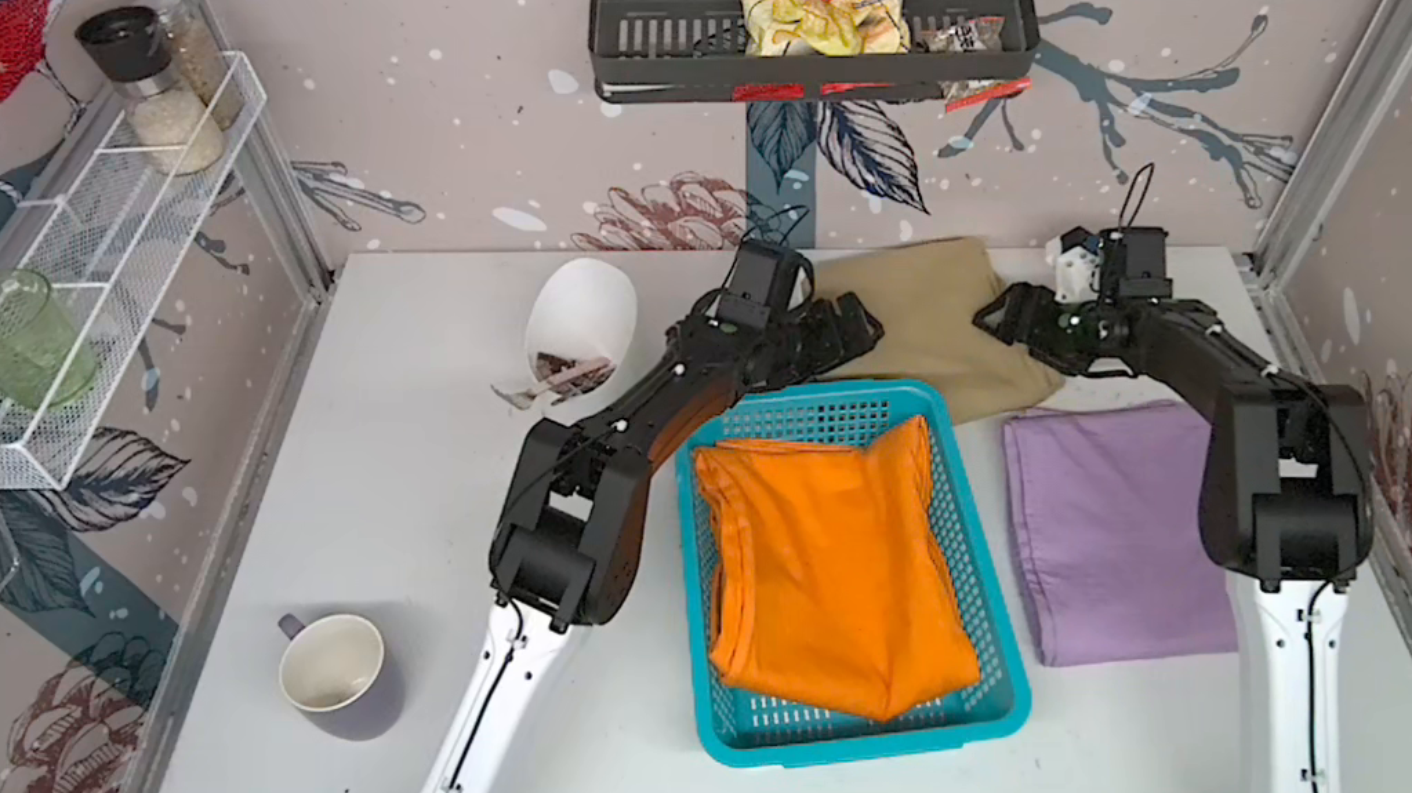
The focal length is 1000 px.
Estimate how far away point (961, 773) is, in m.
0.852
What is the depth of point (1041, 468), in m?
1.001
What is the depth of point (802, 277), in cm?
95.4
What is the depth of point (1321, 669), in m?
0.661
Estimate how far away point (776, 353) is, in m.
0.921
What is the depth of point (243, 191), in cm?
113.2
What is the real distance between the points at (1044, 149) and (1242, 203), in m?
0.276
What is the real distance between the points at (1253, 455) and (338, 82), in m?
0.961
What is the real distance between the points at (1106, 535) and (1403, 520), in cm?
34.5
